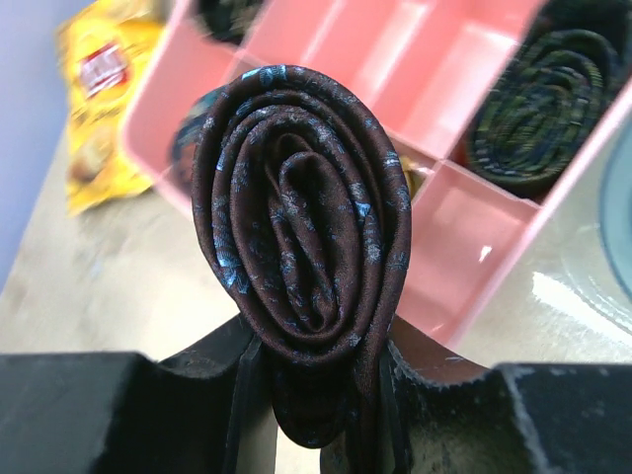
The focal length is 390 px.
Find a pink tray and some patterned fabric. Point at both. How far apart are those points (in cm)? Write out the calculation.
Pink tray: pixel (422, 61), depth ≈ 26.9 cm
Patterned fabric: pixel (301, 199), depth ≈ 9.4 cm
Gap across the image ≈ 13.7 cm
Depth gap = 26.9 - 9.4 = 17.5 cm
Distance = sqrt(gap across the image^2 + depth gap^2) = sqrt(13.7^2 + 17.5^2) = 22.2 cm
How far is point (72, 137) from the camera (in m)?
0.430
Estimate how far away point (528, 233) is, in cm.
18.9
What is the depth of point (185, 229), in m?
0.392
